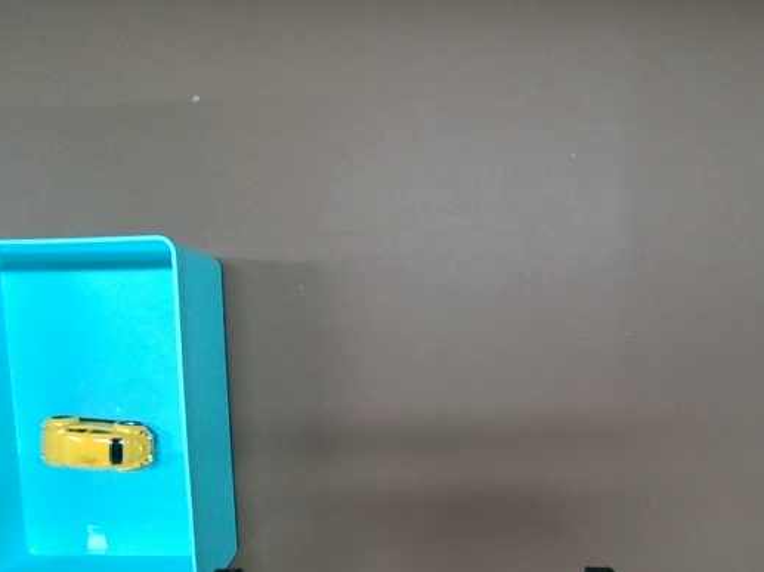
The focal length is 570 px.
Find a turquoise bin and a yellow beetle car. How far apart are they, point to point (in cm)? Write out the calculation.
Turquoise bin: pixel (101, 325), depth ~ 56.0 cm
Yellow beetle car: pixel (98, 444), depth ~ 53.4 cm
Difference across the image ~ 11.3 cm
Depth difference = 56.0 - 53.4 = 2.6 cm
Distance = sqrt(difference across the image**2 + depth difference**2) = sqrt(11.3**2 + 2.6**2) = 11.6 cm
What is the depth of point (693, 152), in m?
0.52
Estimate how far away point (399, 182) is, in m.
0.53
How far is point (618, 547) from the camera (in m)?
0.56
